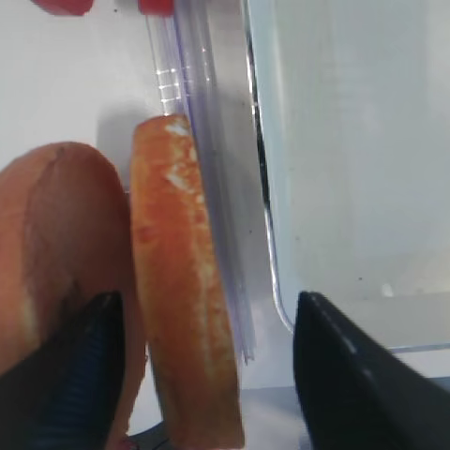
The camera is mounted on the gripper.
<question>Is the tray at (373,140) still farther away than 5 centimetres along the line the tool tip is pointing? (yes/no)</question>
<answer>Yes.</answer>
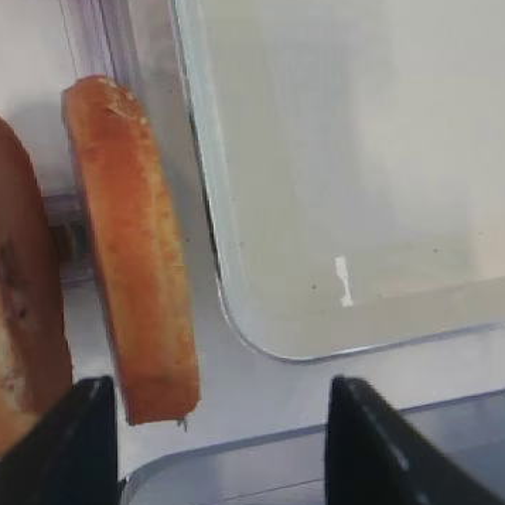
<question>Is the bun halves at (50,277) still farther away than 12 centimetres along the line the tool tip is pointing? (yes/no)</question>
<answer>No.</answer>
